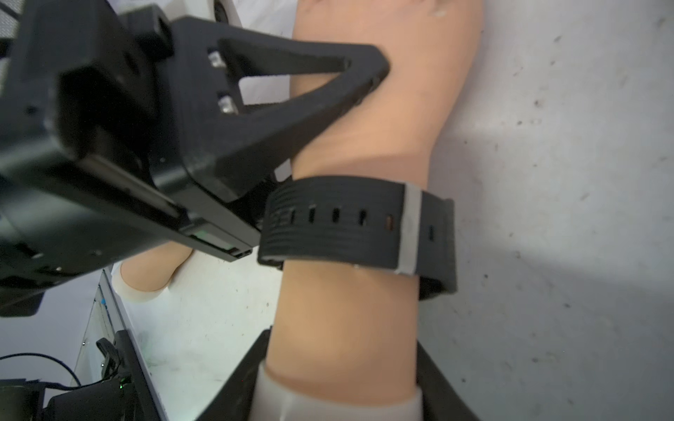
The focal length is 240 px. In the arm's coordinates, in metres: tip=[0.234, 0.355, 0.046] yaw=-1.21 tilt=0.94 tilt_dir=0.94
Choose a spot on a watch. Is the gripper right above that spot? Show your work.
Watch: at (357, 222)
Where the gripper would land: (370, 329)
Error right in the image ≈ 0.031 m (measured in the arm's xy plane; from this camera angle, the point appears left of the landing spot)
Error up in the image ≈ 0.036 m
Image right, in the arm's axes = (cos(yaw), sin(yaw)) = (cos(-1.21), sin(-1.21)) = (0.353, -0.936)
Image up, in the arm's axes = (-sin(yaw), cos(yaw)) = (0.936, 0.353)
Move = error right * image right + error up * image up = 0.031 * (0.353, -0.936) + 0.036 * (0.936, 0.353) = (0.045, -0.016) m
Goal = tip + move = (0.234, 0.355) + (0.045, -0.016) = (0.279, 0.339) m
Length of the move = sqrt(0.045^2 + (-0.016)^2) = 0.048 m
Lined up (within 0.02 m)? 0.048 >= 0.02, so no
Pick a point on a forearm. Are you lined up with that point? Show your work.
Forearm: at (346, 310)
Where the gripper would land: (370, 329)
Error right in the image ≈ 0.024 m (measured in the arm's xy plane; from this camera angle, the point appears left of the landing spot)
Error up in the image ≈ 0.015 m
Image right, in the arm's axes = (cos(yaw), sin(yaw)) = (cos(-1.21), sin(-1.21)) = (0.353, -0.936)
Image up, in the arm's axes = (-sin(yaw), cos(yaw)) = (0.936, 0.353)
Move = error right * image right + error up * image up = 0.024 * (0.353, -0.936) + 0.015 * (0.936, 0.353) = (0.023, -0.017) m
Goal = tip + move = (0.234, 0.355) + (0.023, -0.017) = (0.257, 0.338) m
Length of the move = sqrt(0.023^2 + (-0.017)^2) = 0.029 m
Lined up (within 0.02 m)? 0.029 >= 0.02, so no
